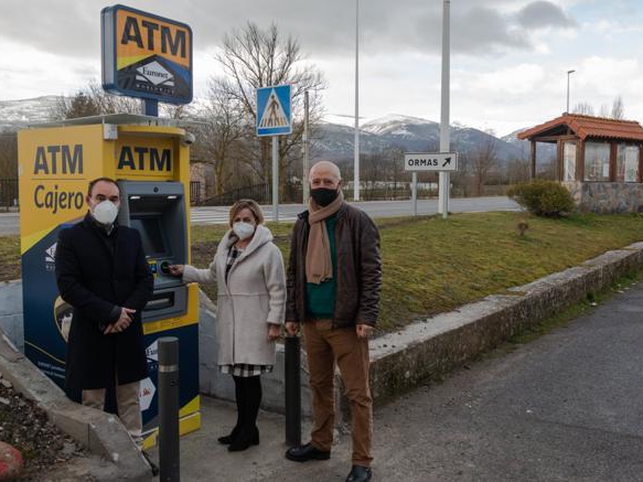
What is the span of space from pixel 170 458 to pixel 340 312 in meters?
1.27

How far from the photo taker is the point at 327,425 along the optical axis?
418 cm

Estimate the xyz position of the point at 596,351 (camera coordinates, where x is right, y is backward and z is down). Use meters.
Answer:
(3.01, -6.89, 1.21)

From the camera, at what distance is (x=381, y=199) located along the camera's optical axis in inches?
1730

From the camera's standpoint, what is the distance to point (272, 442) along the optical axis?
14.6ft

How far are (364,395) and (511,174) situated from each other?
2518 inches

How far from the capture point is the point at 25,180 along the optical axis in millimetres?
4358

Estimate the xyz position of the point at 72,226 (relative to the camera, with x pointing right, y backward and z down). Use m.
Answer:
(-1.43, -3.59, -0.08)

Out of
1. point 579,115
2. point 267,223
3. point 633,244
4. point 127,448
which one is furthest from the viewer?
point 579,115

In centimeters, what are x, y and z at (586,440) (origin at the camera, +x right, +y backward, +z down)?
(190, -450, 143)

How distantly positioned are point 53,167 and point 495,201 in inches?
1438

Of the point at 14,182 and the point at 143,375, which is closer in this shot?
the point at 143,375

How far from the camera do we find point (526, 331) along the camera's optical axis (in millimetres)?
7733

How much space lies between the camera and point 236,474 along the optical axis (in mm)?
3988

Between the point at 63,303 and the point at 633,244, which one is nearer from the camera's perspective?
the point at 63,303

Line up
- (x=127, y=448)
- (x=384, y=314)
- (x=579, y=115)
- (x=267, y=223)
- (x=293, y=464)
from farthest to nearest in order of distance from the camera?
(x=579, y=115)
(x=267, y=223)
(x=384, y=314)
(x=293, y=464)
(x=127, y=448)

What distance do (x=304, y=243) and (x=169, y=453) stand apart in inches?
58.8

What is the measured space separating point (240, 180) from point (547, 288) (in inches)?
1171

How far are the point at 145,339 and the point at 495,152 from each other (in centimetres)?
6469

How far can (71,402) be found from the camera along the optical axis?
3.79m

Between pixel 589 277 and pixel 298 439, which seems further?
pixel 589 277

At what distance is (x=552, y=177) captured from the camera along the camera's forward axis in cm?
2640

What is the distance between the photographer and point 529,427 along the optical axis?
4759 mm
